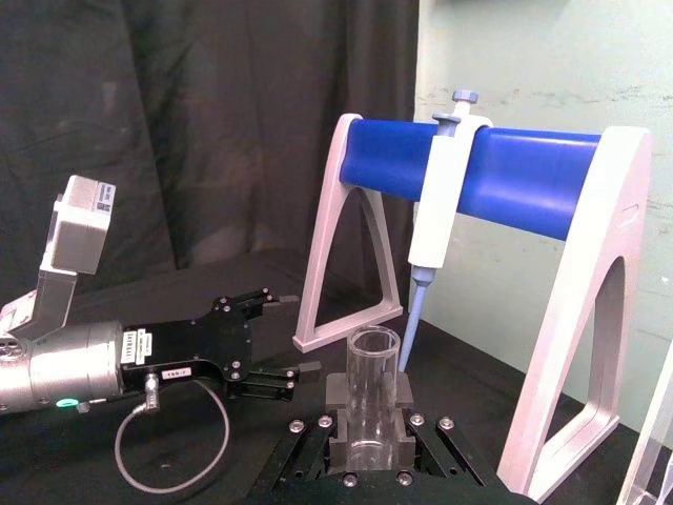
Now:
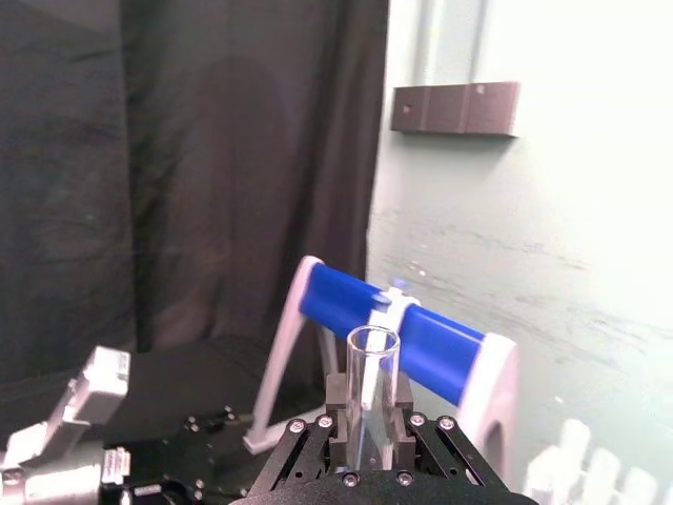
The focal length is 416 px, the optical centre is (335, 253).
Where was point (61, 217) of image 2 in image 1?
[68, 116]
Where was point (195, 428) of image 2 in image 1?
[226, 309]
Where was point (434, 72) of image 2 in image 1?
out of view
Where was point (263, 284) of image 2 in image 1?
[301, 189]
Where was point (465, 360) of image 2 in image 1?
[574, 175]
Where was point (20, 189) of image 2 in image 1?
[16, 84]
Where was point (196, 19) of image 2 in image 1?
out of view
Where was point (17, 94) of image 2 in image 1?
out of view
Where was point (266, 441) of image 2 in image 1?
[316, 339]
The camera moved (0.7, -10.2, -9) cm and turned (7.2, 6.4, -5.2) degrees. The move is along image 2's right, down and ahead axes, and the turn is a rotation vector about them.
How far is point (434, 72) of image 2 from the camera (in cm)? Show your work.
Match in image 1: out of view, so can't triangulate
Depth ≈ 82.1 cm
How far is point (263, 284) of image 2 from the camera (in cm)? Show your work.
Match in image 1: (301, 189)
Lens distortion: small
With the camera's turn undone = (301, 189) rotated by (-7.2, -6.4, 5.2) degrees = (258, 236)
Parallax in y = 236 - 284 = -48 px
Pixels from centre = 236 - 253 = -17 px
Depth = (focal length * move down - pixels from centre * move ahead) / parallax = (416 * (-10.2) - (-17) * (-9)) / (-48) = (-4243.2 - 153) / (-48) = -4396.2 / (-48) = 91.6 cm
